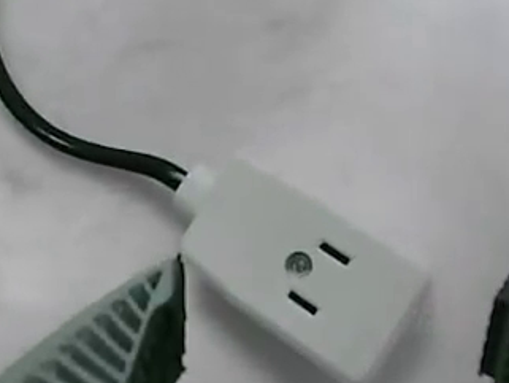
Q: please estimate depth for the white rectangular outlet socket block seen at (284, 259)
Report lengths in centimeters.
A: Roughly 13.4 centimeters
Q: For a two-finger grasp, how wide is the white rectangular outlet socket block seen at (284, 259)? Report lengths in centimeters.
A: Roughly 2.4 centimeters
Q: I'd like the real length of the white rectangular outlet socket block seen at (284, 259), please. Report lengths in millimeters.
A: Roughly 51 millimeters
